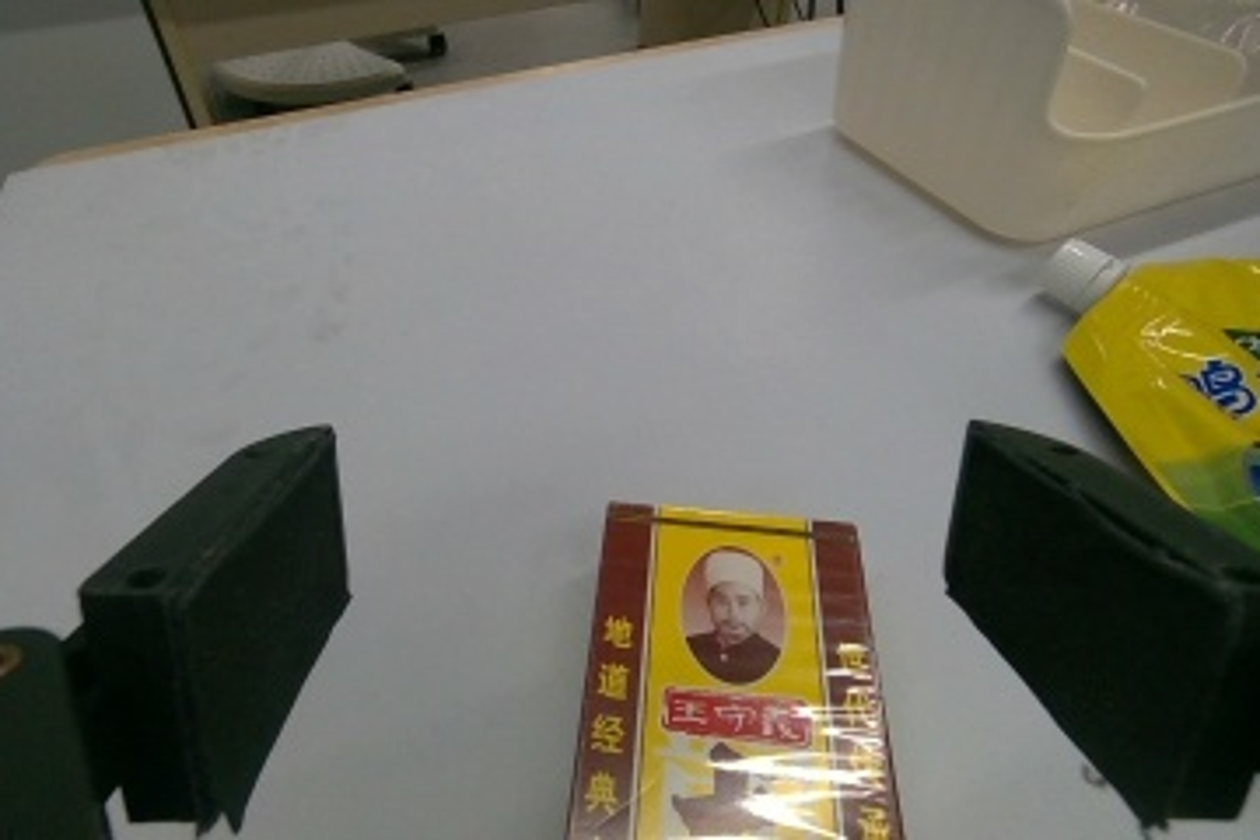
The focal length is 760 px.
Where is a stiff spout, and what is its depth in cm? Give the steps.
Pixel: (1083, 274)
Edge pixels: (1056, 249), (1100, 293)
Apparent size = √((1100 - 1056)² + (293 - 249)²) = 62 px
Physical size ≈ 2.1 cm
Depth = focal length × physical size / apparent size = 760 × 2.1 / 62 = 25.7 cm
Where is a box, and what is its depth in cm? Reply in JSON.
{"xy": [733, 673], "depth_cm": 15.1}
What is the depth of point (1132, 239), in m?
0.302
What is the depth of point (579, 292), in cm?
28.1
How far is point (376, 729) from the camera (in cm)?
16.8
